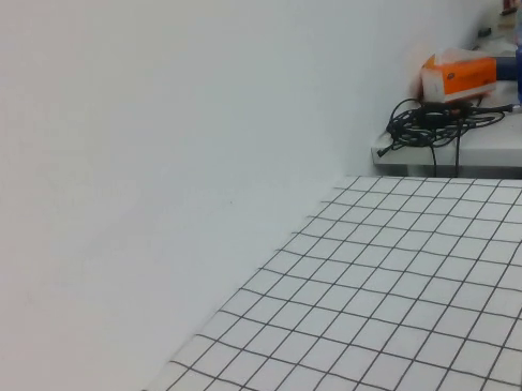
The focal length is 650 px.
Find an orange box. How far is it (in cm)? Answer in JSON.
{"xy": [466, 78], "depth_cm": 117.3}
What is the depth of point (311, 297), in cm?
81.3
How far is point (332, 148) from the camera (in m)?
1.027
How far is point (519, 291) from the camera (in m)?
0.755
